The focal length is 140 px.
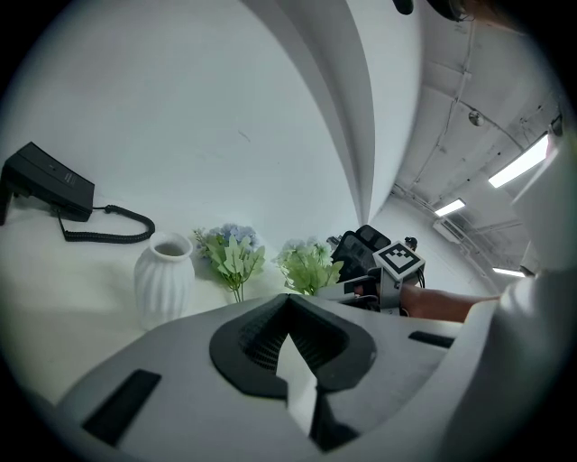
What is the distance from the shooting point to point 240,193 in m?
0.460

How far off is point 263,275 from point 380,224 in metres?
4.588

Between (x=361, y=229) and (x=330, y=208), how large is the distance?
0.398 metres

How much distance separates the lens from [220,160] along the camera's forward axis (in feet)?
1.120

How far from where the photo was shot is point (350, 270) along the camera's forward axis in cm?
118.9

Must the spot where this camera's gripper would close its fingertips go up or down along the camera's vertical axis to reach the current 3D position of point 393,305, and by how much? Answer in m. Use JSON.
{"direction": "down", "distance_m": 0.053}

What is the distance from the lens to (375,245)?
1148mm

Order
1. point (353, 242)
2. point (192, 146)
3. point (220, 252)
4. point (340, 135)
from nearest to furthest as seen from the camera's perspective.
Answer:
point (220, 252) → point (192, 146) → point (340, 135) → point (353, 242)

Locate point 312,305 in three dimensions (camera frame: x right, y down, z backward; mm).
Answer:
(17, 52, -85)

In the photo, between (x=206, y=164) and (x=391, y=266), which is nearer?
(x=391, y=266)

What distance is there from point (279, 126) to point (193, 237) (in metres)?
0.429

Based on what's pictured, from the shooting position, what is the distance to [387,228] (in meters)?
3.704

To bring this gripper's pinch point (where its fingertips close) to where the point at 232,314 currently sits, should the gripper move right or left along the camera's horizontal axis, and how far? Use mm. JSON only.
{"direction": "left", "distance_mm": 41}

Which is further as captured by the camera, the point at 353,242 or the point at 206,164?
the point at 353,242

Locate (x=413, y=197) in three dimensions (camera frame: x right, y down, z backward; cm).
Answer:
(385.7, -96.7, -325.4)

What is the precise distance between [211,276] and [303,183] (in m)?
0.598

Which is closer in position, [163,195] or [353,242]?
[163,195]

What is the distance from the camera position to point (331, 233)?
5.676 ft

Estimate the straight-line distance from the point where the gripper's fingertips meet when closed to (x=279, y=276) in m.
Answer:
0.282

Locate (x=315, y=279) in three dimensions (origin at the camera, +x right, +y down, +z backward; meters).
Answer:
(0.055, 0.098, -0.252)

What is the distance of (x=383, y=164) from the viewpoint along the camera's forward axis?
106.0 cm

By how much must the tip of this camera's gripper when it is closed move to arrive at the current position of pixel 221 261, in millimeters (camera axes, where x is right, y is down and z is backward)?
(-120, 2, -103)

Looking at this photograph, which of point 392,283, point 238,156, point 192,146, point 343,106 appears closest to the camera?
point 392,283

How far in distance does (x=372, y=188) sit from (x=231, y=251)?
1434mm

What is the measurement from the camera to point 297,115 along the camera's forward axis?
406mm

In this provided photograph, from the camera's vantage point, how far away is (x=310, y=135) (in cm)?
51.2

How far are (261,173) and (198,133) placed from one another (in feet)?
0.820
